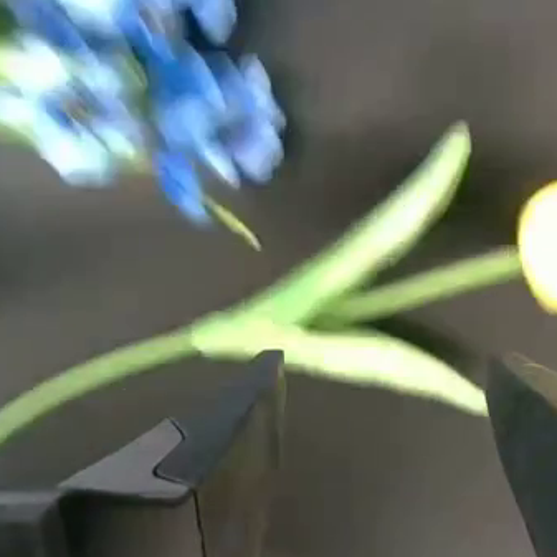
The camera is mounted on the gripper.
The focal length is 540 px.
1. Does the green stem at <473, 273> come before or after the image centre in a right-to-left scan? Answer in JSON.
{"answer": "before"}
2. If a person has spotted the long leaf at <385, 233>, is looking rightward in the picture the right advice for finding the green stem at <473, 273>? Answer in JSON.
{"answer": "yes"}
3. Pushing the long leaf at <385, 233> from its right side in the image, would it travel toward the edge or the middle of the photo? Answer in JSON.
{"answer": "the middle"}
